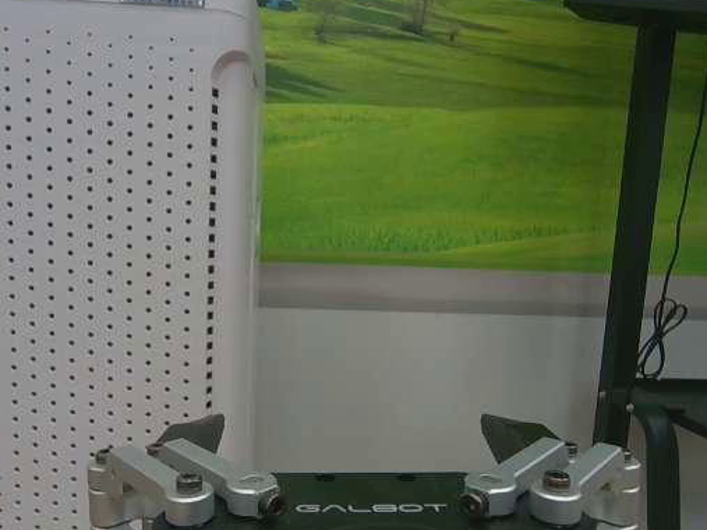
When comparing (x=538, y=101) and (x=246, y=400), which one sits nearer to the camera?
(x=246, y=400)

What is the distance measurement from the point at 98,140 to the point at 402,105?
653mm

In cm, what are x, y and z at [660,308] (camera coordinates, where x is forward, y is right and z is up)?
(89.7, 48.7, -7.1)

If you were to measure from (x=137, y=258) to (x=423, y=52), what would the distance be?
0.72 m

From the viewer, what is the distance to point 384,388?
3.443 feet

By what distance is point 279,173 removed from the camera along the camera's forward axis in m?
1.00

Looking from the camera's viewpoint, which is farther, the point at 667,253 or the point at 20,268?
the point at 667,253

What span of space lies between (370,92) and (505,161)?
277 mm

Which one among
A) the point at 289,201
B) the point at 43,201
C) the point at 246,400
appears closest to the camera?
the point at 43,201

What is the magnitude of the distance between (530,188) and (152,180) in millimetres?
764

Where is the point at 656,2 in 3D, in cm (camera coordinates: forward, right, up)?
(78.2, 40.5, 35.2)

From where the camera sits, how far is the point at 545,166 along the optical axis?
1048 millimetres

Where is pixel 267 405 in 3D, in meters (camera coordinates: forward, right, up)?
(1.026, -0.164, -0.266)

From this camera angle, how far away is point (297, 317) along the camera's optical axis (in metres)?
1.02

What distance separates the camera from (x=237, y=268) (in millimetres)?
514

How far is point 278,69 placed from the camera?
990 millimetres

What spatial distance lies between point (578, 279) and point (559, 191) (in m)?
0.17

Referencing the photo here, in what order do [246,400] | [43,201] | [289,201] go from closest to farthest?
[43,201]
[246,400]
[289,201]

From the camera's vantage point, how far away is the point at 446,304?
3.441ft

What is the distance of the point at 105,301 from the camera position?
0.47 m

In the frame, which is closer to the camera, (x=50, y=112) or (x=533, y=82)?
(x=50, y=112)

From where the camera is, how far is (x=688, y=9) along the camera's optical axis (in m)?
0.79

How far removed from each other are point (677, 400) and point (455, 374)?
36.7 cm
